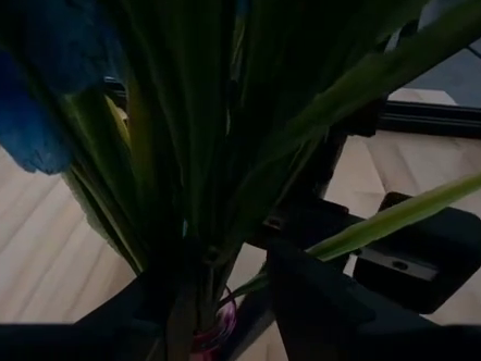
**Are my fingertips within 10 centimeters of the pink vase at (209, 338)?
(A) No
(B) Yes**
(B) Yes

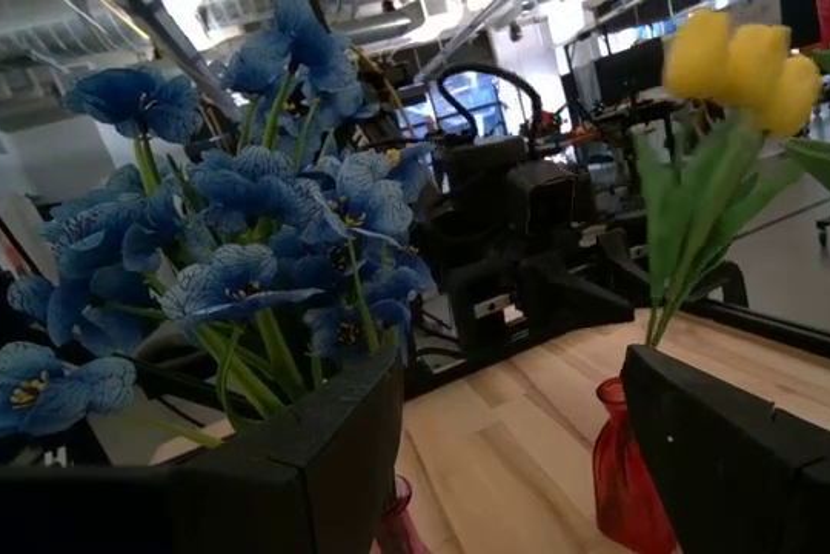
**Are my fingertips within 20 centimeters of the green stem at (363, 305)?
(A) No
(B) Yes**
(B) Yes

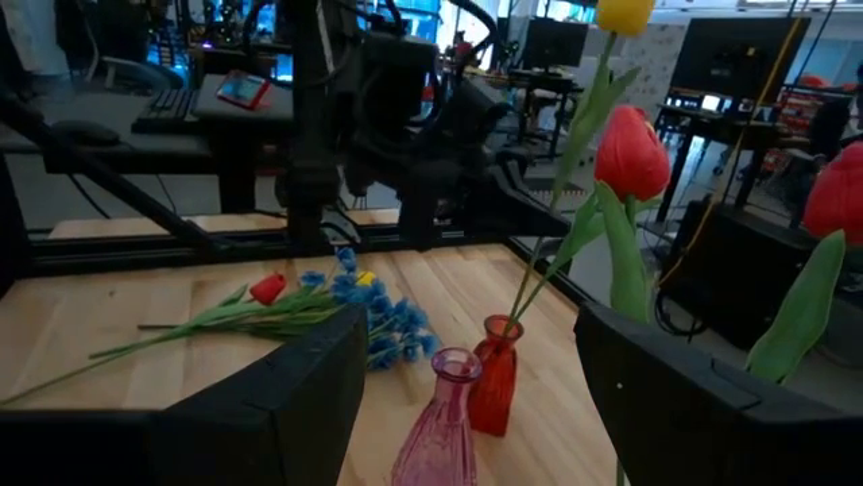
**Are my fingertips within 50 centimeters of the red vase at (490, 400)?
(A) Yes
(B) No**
(A) Yes

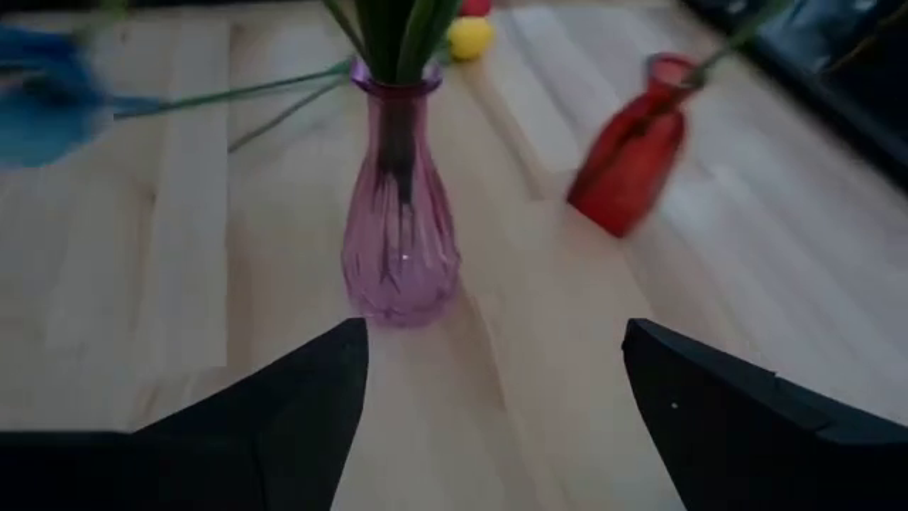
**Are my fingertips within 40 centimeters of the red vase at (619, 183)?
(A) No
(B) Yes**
(B) Yes

